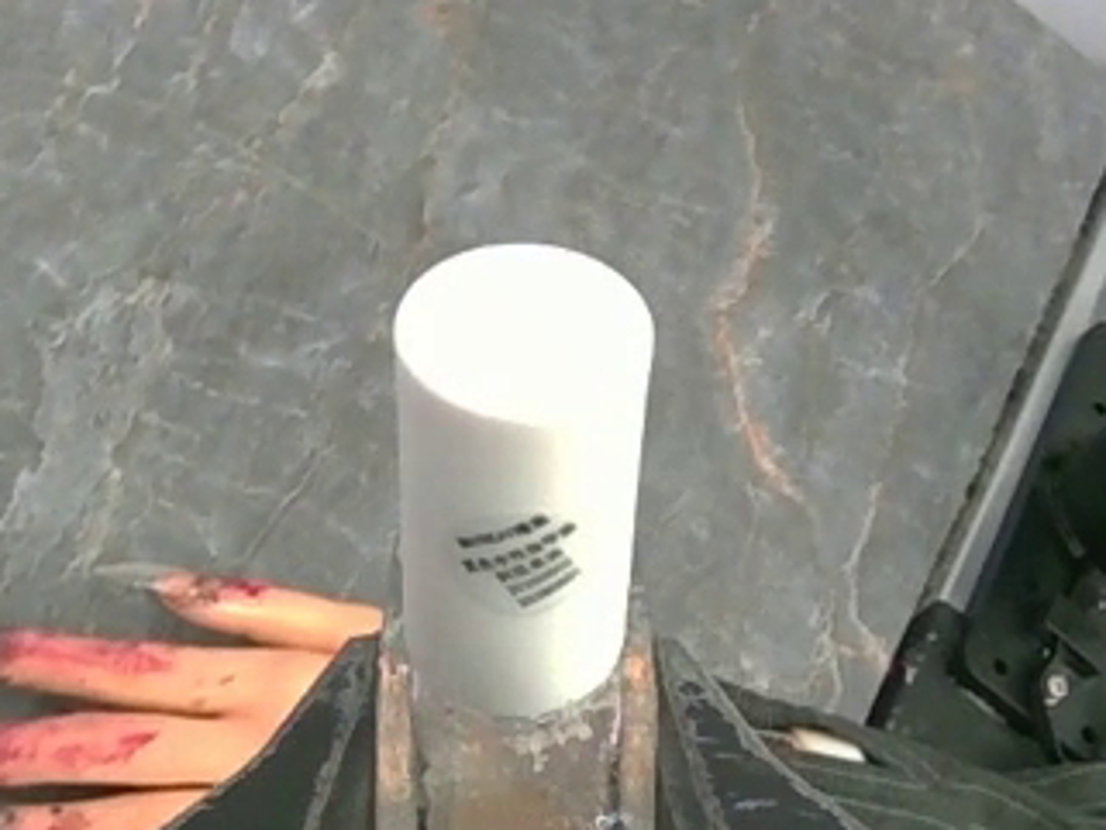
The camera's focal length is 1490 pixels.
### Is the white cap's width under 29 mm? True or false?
True.

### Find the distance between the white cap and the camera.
88 mm.

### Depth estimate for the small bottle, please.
103 mm.

